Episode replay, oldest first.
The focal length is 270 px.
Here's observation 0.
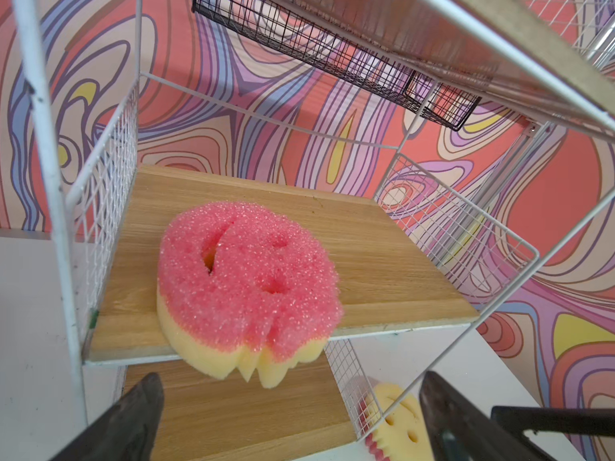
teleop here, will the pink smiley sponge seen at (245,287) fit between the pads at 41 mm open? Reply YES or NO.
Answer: NO
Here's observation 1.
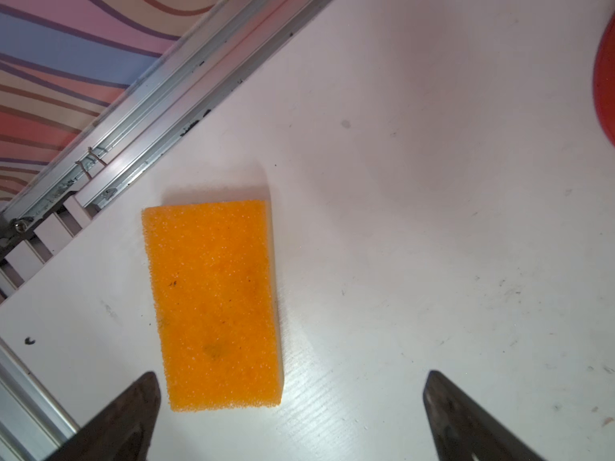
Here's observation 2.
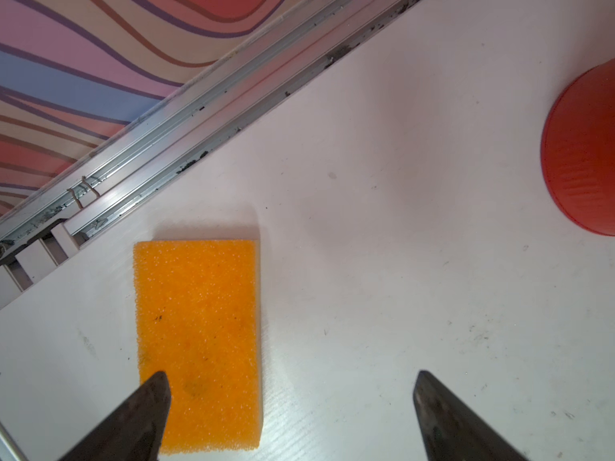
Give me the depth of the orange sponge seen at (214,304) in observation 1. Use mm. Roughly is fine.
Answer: 153 mm
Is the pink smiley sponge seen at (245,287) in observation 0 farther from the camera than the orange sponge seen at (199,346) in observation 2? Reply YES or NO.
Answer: NO
